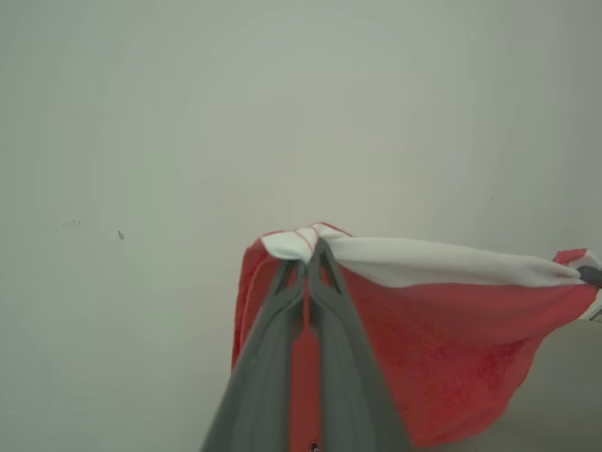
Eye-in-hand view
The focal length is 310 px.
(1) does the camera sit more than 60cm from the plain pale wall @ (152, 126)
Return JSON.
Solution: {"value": false}
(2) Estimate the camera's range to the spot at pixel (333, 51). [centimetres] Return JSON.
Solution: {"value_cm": 33.1}
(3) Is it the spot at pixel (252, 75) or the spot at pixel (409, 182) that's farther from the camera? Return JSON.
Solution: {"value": "spot at pixel (409, 182)"}
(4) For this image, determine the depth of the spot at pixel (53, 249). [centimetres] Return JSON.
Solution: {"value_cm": 24.8}
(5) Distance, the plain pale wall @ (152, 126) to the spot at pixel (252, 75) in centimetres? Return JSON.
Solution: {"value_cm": 10.8}
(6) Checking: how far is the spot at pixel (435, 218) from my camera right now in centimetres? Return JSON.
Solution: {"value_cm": 45.8}
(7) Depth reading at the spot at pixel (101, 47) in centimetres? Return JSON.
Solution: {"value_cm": 24.4}
